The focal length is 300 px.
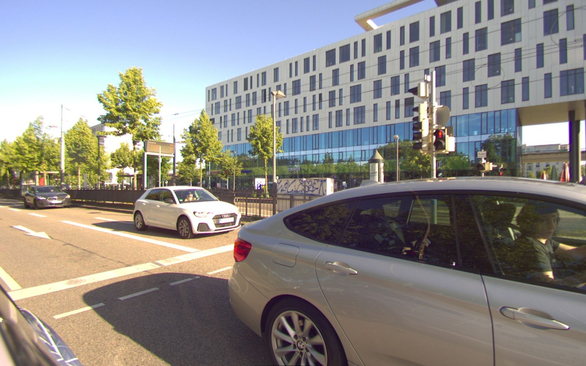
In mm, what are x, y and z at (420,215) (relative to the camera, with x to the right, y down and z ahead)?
(1178, 295, 2719)

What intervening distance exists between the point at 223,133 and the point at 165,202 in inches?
2497

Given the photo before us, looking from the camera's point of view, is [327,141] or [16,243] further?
[327,141]

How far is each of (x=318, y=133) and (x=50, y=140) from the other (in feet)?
122

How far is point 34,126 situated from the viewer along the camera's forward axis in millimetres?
30695

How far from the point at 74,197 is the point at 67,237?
1745 centimetres

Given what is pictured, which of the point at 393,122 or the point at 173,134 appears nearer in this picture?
the point at 173,134

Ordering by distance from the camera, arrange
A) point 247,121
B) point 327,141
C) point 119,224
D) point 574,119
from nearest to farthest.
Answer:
point 119,224
point 574,119
point 327,141
point 247,121

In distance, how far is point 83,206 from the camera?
2162cm

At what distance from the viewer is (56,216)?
630 inches

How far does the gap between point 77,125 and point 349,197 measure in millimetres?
28846

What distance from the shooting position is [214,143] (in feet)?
112

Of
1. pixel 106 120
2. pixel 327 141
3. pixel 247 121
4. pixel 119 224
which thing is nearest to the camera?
pixel 119 224

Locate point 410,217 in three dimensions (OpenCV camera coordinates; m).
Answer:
(1.09, 0.31, 2.72)

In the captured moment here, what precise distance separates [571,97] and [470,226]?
42877 mm

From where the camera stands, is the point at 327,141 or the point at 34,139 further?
the point at 327,141

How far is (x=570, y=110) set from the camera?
36.3 meters

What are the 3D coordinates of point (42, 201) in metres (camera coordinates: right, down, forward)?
(-15.73, 1.23, 19.49)

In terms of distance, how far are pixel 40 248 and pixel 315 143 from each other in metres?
48.2

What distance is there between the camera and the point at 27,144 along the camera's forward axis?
30.2 meters

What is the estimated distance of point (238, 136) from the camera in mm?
71266

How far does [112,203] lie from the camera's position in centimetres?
1878

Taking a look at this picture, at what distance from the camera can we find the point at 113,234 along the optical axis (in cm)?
947
